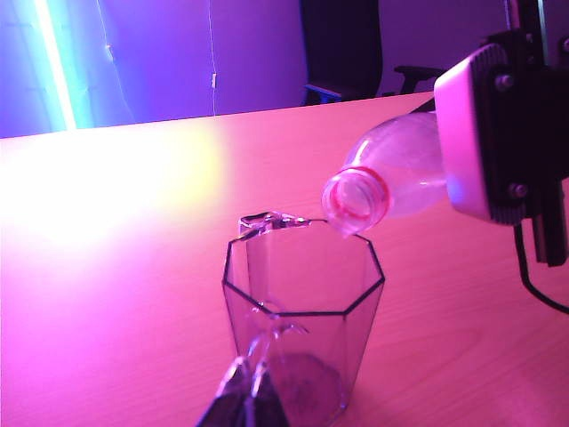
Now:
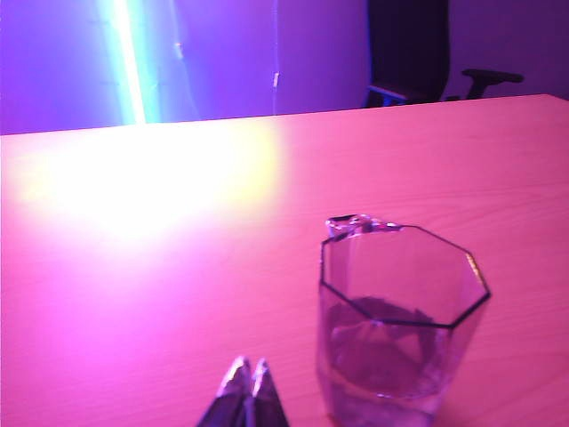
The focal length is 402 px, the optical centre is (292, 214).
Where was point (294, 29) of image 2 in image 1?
[229, 29]
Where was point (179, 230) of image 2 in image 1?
[101, 240]
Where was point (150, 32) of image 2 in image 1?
[76, 34]
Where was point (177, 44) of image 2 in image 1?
[106, 46]
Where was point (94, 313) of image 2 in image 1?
[6, 334]
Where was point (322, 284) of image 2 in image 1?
[225, 283]
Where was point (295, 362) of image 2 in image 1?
[220, 364]
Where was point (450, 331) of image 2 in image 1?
[344, 317]
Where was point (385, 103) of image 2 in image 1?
[322, 101]
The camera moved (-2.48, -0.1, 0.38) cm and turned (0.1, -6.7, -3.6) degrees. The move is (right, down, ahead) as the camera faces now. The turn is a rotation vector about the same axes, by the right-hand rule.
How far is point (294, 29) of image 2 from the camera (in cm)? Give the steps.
Same point in image 1: (229, 29)
Lens distortion: small
Corrected for the turn = (229, 29) rotated by (-0.1, 6.7, 3.6) degrees = (288, 30)
Parallax in x = 288 - 294 = -6 px, too small to triangulate
Estimated depth ≈ 177.3 cm
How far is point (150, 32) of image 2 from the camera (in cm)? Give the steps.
Same point in image 1: (76, 34)
Lens distortion: small
Corrected for the turn = (76, 34) rotated by (-0.1, 6.7, 3.6) degrees = (144, 33)
Parallax in x = 144 - 150 = -6 px, too small to triangulate
Estimated depth ≈ 162.4 cm
